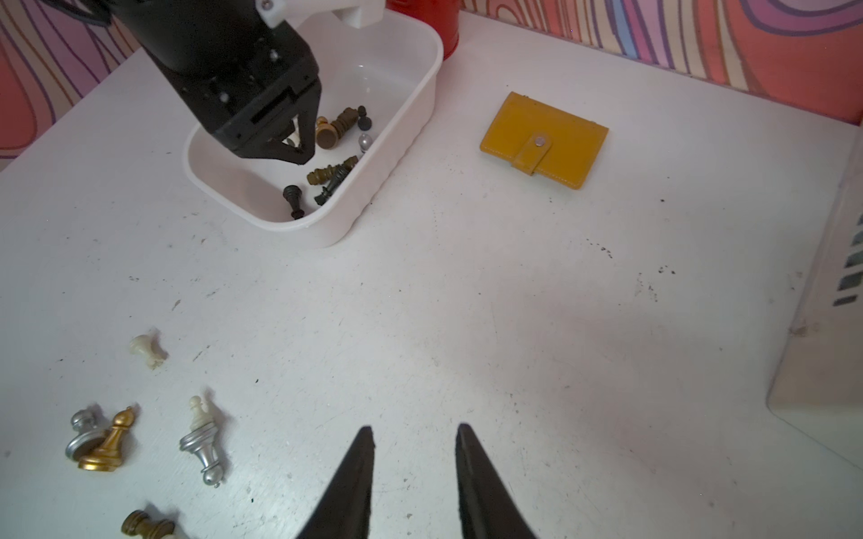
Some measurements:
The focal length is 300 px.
1. Should the gripper go up or down in the onboard camera view so it's aimed squarely at the yellow wallet?
up
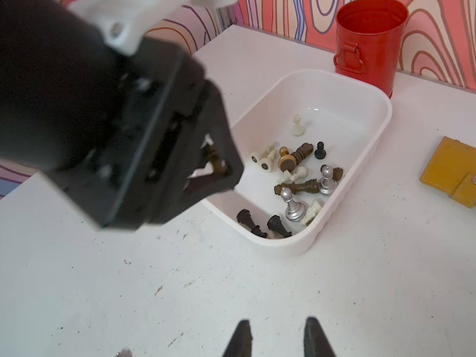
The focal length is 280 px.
2. Should the gripper go up or down in the onboard camera view so it's aimed squarely at the red cup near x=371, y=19?
up
